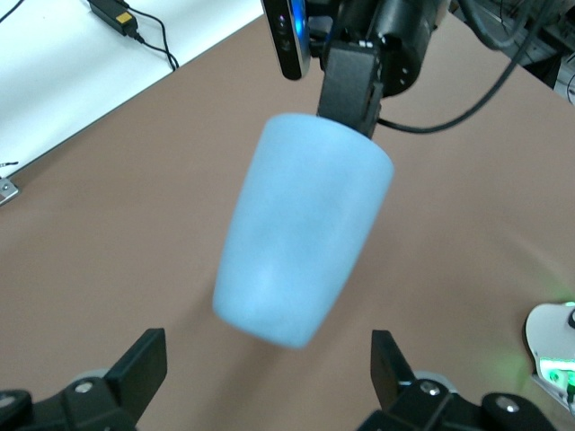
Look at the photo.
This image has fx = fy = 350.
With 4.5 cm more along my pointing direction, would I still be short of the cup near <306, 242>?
No.
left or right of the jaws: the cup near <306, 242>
Going by the photo, right.
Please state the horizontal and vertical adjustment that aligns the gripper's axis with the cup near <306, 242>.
Move 1.9 cm right and 4.7 cm up.
